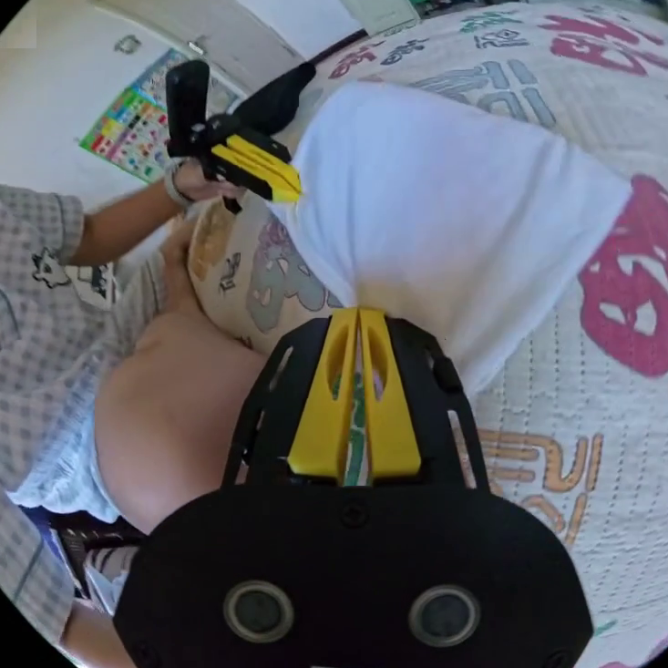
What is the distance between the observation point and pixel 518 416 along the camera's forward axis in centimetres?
9.7

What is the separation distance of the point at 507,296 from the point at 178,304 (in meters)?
0.49

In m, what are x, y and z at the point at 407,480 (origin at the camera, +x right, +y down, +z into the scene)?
(0.018, 0.038, 0.058)

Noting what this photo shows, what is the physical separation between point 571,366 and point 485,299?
55 millimetres

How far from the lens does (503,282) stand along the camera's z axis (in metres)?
0.11

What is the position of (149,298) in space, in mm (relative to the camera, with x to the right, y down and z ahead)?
(-367, -63, 430)

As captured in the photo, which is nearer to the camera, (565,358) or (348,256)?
(565,358)

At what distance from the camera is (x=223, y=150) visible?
0.19m

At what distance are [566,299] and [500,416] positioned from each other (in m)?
0.07

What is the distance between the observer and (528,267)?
0.10 meters

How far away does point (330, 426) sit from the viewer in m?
0.07

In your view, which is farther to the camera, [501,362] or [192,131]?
[192,131]

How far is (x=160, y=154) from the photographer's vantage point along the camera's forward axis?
3.627ft

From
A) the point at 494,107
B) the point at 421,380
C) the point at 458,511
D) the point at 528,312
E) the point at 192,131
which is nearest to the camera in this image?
the point at 458,511

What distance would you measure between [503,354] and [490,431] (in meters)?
0.04

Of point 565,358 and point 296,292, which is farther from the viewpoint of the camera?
point 296,292

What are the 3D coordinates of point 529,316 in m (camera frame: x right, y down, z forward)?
(0.093, -0.007, 0.100)

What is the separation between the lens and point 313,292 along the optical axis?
0.20m

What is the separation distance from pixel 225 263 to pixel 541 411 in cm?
39.7

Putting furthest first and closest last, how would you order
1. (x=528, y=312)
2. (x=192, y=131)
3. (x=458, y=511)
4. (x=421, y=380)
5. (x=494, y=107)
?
(x=192, y=131), (x=494, y=107), (x=528, y=312), (x=421, y=380), (x=458, y=511)

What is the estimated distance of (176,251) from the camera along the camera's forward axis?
19.22 inches

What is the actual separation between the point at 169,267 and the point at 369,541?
0.59 m

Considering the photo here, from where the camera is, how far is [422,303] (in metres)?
0.14
